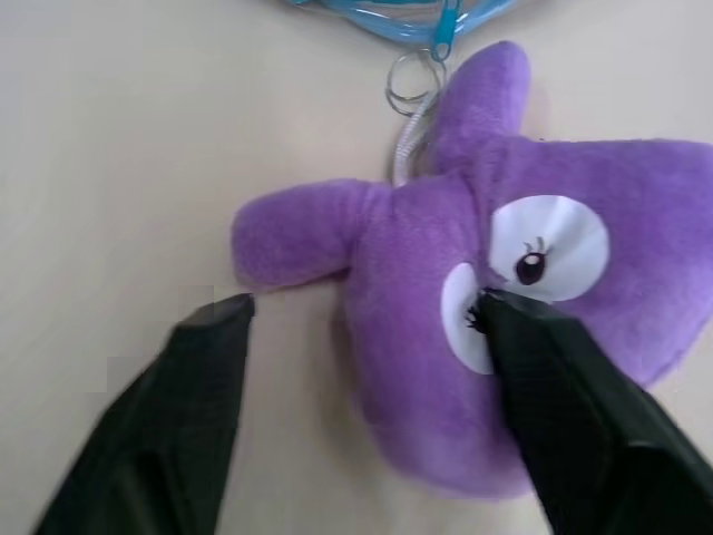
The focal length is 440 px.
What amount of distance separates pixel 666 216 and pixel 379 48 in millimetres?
110

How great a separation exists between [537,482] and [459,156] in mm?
73

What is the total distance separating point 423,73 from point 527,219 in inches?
3.12

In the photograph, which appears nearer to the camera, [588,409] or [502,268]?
[588,409]

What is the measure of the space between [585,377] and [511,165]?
0.06 metres

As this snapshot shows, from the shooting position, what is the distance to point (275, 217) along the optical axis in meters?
0.11

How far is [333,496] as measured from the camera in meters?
0.11

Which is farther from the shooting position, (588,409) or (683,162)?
(683,162)

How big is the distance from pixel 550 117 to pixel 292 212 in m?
0.10

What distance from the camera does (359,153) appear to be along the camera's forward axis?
0.15 m

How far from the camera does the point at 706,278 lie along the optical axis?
86 millimetres

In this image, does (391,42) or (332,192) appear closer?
(332,192)

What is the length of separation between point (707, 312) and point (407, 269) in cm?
6.1

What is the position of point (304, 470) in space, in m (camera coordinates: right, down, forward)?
(-0.012, 0.052, 0.112)

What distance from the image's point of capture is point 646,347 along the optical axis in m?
0.09

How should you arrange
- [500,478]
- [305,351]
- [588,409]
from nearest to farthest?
1. [588,409]
2. [500,478]
3. [305,351]

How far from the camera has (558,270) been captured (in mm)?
94

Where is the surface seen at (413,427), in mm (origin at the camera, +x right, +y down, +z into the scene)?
(13, 32, 88)

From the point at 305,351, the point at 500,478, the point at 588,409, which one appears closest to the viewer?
the point at 588,409

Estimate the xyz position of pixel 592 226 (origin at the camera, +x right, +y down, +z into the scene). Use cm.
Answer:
(5.3, -0.9, 9.5)

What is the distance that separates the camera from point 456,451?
0.09m

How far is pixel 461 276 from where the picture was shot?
95 millimetres

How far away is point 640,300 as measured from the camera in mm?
90
